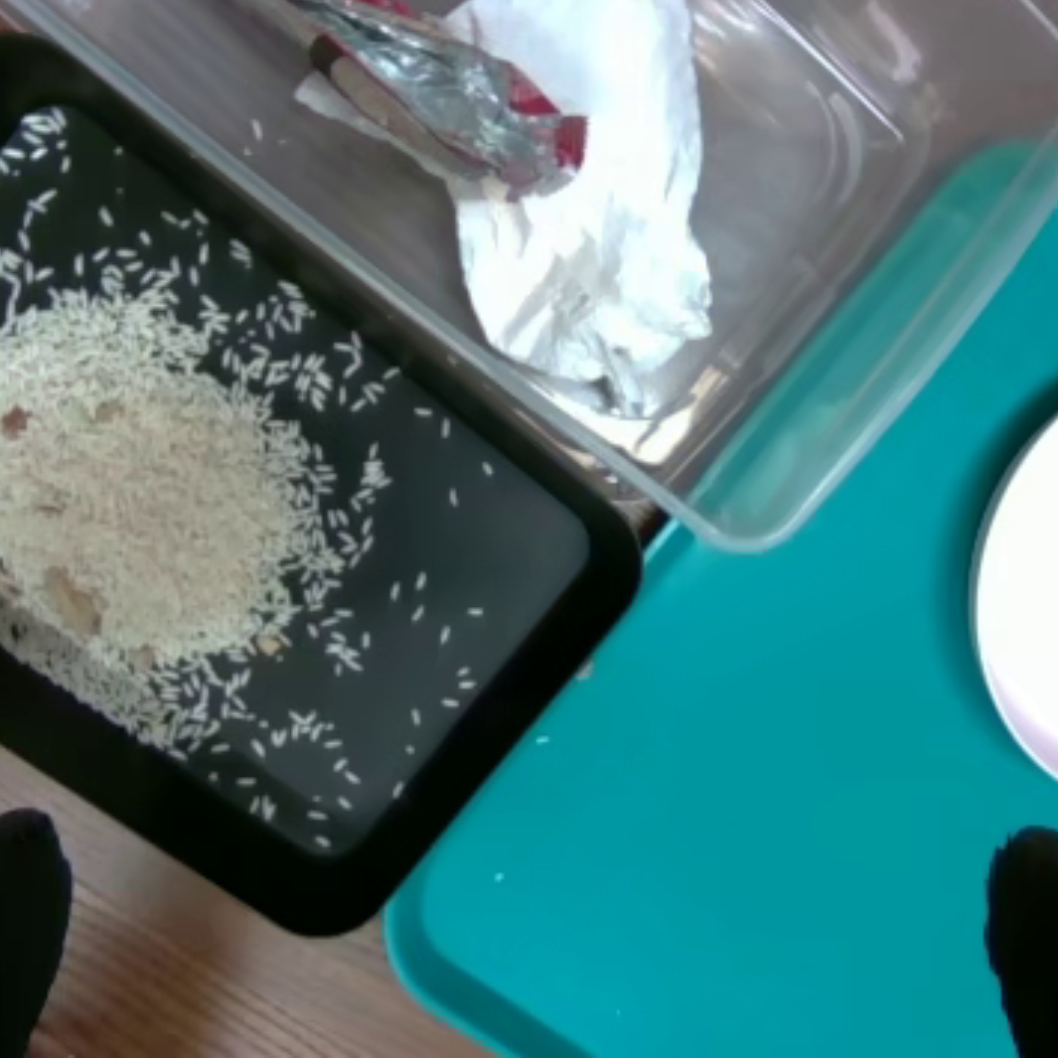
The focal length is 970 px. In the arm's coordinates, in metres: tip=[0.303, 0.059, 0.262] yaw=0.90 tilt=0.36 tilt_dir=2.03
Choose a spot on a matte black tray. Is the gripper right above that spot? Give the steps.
Matte black tray: at (481, 540)
Where the gripper would land: (415, 522)
Error right in the image ~ 0.023 m
Error up in the image ~ -0.007 m
Image right, in the arm's axes = (cos(yaw), sin(yaw)) = (cos(0.90), sin(0.90)) = (0.622, 0.783)
Image up, in the arm's axes = (-sin(yaw), cos(yaw)) = (-0.783, 0.622)
Move = error right * image right + error up * image up = 0.023 * (0.622, 0.783) + (-0.007) * (-0.783, 0.622) = (0.020, 0.014) m
Target = tip + move = (0.303, 0.059) + (0.020, 0.014) = (0.323, 0.073) m
Length of the move = sqrt(0.020**2 + 0.014**2) = 0.024 m
Lined up (within 0.02 m)? 0.024 >= 0.02, so no
